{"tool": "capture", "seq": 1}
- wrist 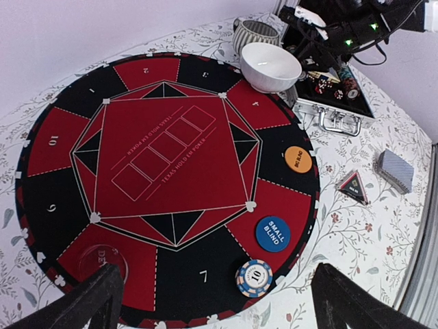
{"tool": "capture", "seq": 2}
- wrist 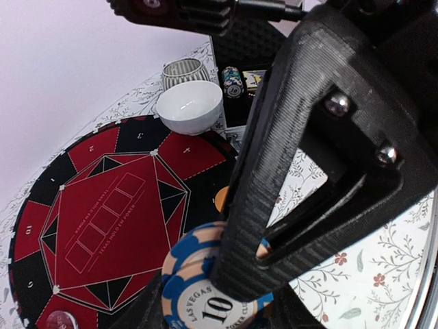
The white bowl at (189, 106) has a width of 11.6 cm.
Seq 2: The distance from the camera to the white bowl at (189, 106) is 42.5 cm.
